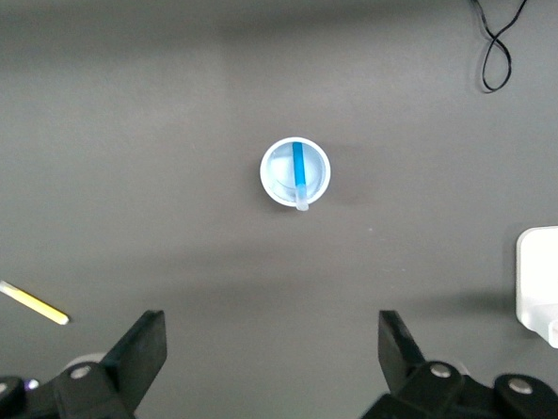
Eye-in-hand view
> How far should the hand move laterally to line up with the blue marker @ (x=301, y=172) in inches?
right 1.3 in
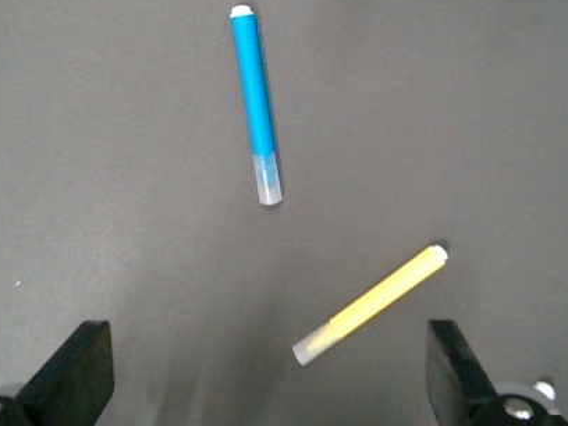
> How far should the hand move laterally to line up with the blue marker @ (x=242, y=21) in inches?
left 0.8 in
